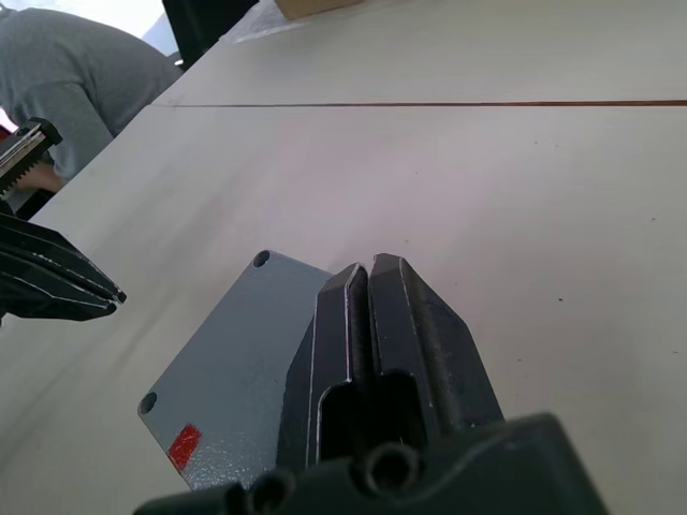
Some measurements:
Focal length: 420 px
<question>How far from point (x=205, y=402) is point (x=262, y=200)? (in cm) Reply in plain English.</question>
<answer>Going straight from point (x=262, y=200) to point (x=205, y=402) covers 17.9 centimetres.</answer>
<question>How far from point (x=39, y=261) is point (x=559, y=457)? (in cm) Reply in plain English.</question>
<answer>Going straight from point (x=559, y=457) to point (x=39, y=261) covers 18.0 centimetres.</answer>
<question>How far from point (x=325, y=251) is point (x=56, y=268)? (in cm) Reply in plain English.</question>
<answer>Going straight from point (x=56, y=268) to point (x=325, y=251) covers 11.4 centimetres.</answer>
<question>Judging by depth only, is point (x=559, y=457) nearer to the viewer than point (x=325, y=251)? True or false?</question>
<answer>true</answer>
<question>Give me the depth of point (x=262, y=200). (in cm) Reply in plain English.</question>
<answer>Point (x=262, y=200) is at a depth of 27.2 centimetres.</answer>
